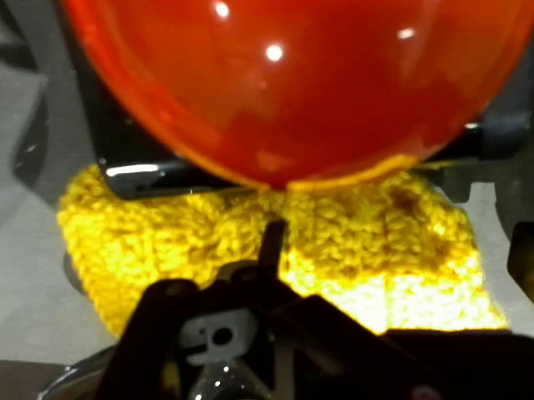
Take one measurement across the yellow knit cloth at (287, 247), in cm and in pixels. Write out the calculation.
True span: about 15.0 cm
Opposite edges: (68, 250), (474, 246)
Apparent span = sqrt((474 - 68)^2 + (250 - 246)^2) = 406 px
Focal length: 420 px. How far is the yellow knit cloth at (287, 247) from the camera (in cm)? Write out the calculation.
Depth = focal length * true span / apparent span = 420 * 15.0 / 406 = 15.5 cm
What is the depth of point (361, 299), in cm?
14.8
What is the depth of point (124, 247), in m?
0.146
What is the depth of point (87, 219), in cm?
14.7
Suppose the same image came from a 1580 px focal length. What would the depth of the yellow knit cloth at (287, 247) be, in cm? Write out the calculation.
Depth = focal length * true span / apparent span = 1580 * 15.0 / 406 = 58.4 cm
